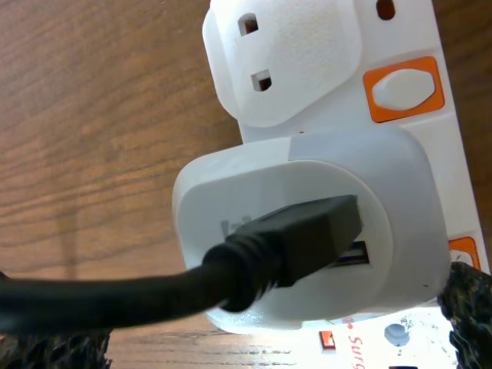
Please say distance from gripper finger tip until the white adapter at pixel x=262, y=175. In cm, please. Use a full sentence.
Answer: From the end effector fingertips to the white adapter at pixel x=262, y=175 it is 4.1 cm.
